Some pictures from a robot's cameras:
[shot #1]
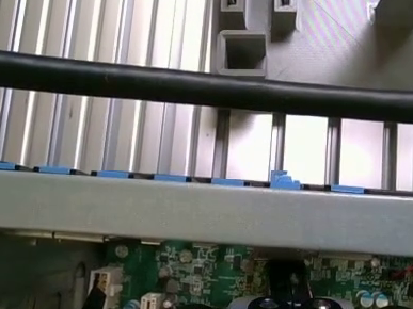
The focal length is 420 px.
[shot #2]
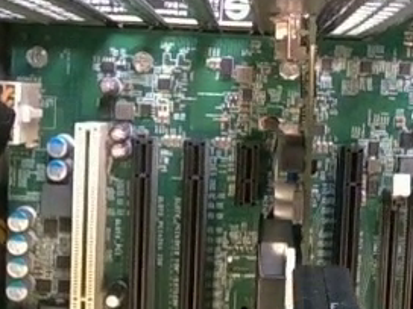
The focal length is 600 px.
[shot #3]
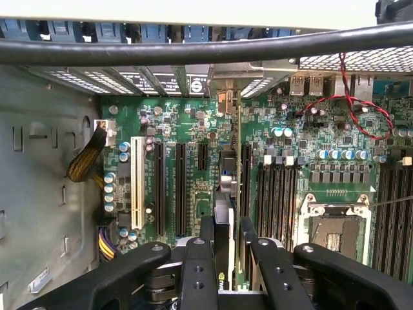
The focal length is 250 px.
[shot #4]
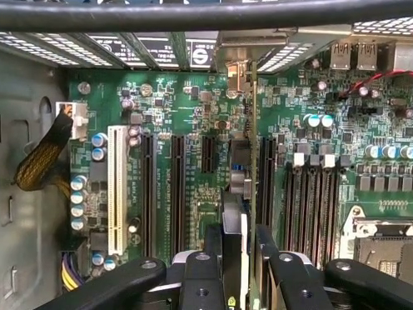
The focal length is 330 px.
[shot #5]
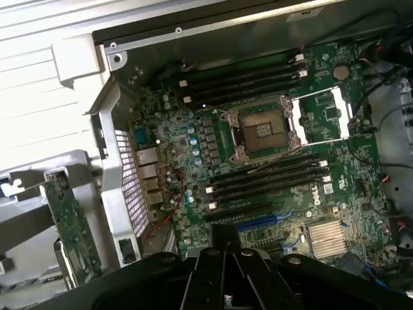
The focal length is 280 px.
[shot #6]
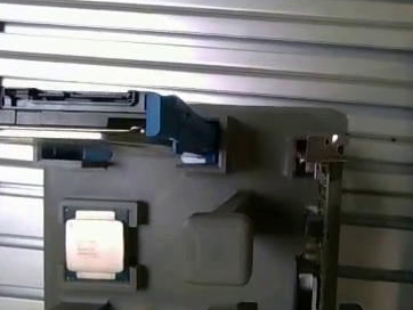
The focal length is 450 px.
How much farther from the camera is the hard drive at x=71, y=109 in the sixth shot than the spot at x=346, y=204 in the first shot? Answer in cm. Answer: 7.1 cm
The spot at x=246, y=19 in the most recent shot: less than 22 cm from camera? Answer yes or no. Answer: No
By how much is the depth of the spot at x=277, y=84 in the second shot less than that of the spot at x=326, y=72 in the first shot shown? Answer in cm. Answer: 5.1 cm
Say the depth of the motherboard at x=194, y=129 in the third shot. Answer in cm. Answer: 24.3 cm
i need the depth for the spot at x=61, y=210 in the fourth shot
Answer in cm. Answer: 22.9 cm
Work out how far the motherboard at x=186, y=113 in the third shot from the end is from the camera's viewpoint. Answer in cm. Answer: 22.4 cm
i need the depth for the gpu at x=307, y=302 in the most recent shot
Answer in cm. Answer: 24.0 cm
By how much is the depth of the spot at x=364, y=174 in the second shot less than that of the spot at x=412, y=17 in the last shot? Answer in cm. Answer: 7.2 cm
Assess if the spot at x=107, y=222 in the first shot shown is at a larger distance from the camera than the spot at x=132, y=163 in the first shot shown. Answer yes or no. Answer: No
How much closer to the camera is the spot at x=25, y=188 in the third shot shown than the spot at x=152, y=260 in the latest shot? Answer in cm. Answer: 18.7 cm
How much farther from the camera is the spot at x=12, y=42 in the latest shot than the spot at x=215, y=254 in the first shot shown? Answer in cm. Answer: 9.3 cm
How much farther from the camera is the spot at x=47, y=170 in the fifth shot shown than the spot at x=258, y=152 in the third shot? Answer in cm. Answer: 12.4 cm
